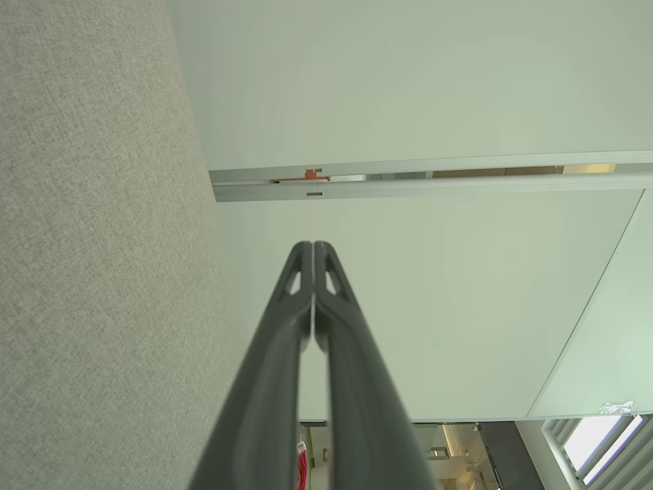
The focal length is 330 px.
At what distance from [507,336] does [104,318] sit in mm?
1068

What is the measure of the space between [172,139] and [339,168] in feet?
1.528

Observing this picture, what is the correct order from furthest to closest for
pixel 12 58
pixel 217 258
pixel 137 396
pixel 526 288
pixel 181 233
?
1. pixel 526 288
2. pixel 217 258
3. pixel 181 233
4. pixel 137 396
5. pixel 12 58

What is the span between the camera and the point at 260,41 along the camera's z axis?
1.914ft

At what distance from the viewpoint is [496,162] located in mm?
727

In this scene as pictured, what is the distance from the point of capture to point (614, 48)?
612mm

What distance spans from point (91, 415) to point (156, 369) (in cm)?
7.1

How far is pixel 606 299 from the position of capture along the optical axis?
37.53 inches

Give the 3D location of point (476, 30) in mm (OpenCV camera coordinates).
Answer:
(267, -383, 589)

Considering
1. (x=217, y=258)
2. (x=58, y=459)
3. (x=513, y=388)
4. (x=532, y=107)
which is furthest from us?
(x=513, y=388)

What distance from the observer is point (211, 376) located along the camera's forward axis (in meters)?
0.379

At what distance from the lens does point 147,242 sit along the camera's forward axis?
9.88 inches

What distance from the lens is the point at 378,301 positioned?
92.4 cm

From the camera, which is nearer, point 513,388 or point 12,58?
point 12,58

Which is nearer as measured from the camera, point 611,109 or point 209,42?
point 209,42

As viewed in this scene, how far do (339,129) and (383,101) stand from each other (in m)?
0.102

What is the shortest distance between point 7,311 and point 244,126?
23.60 inches

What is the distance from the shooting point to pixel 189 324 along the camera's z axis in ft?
1.057

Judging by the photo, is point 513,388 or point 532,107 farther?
point 513,388

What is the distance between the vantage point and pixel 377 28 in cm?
58.1

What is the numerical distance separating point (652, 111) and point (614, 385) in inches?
37.56

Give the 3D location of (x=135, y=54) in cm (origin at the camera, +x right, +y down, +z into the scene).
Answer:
(-14.9, -14.9, 24.0)

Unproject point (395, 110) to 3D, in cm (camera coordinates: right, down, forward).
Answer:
(13.6, -26.8, 66.1)
